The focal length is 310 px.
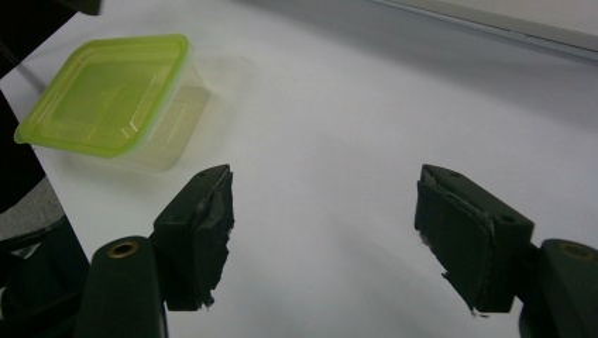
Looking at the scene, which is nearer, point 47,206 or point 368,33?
point 368,33

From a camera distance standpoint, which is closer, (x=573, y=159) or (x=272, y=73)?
(x=573, y=159)

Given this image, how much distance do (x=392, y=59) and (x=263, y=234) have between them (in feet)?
0.504

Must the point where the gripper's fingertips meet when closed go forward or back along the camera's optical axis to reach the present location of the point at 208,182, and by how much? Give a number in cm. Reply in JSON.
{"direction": "back", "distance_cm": 2.3}

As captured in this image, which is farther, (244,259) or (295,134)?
(295,134)

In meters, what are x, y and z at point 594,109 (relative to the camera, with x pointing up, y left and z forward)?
(0.032, -0.158, 0.163)

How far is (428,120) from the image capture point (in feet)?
0.633

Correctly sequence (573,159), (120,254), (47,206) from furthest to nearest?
1. (47,206)
2. (573,159)
3. (120,254)

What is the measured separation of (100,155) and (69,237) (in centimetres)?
20.4

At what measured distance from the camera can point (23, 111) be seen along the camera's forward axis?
1.222ft

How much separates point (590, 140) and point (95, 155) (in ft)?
0.988

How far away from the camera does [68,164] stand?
29.8 centimetres

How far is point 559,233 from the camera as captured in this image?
14.6 cm

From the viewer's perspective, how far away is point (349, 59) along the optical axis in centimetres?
23.5

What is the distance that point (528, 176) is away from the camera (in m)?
0.160

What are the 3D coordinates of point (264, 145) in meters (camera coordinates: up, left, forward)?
(0.017, 0.025, 0.228)

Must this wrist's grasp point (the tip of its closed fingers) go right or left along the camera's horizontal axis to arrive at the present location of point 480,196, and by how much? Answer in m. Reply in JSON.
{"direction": "right", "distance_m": 0.037}

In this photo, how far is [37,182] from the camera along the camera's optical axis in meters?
1.194

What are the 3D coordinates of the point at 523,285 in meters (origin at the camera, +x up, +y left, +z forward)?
(-0.026, -0.050, 0.068)

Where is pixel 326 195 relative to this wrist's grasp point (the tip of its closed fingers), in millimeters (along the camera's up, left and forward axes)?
(-10, -9, 82)

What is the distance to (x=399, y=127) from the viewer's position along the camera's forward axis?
19.7cm

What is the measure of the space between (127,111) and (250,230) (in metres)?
0.127

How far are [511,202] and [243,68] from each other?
0.223 m

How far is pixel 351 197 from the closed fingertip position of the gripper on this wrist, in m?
0.080

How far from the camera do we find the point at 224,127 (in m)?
0.249

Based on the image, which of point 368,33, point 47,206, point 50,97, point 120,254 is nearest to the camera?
point 120,254

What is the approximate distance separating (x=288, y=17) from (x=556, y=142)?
0.227 meters
